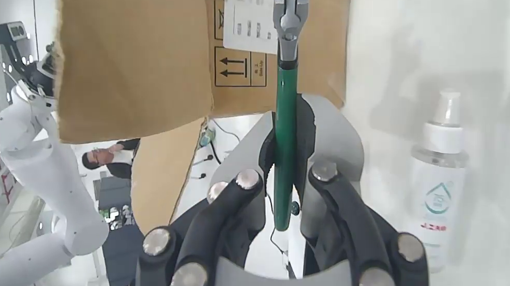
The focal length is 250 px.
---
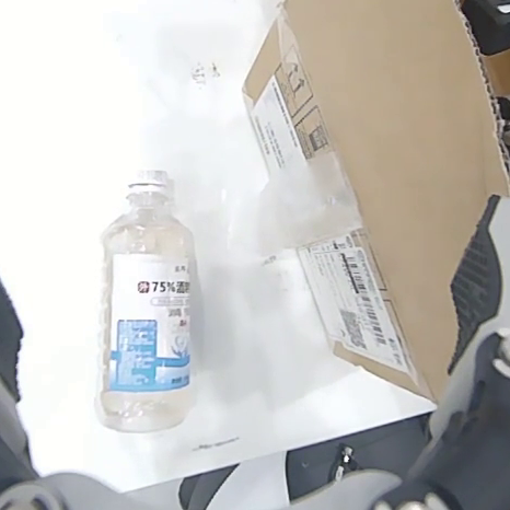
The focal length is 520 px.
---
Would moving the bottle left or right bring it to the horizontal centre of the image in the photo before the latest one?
left
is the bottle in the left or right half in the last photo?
left
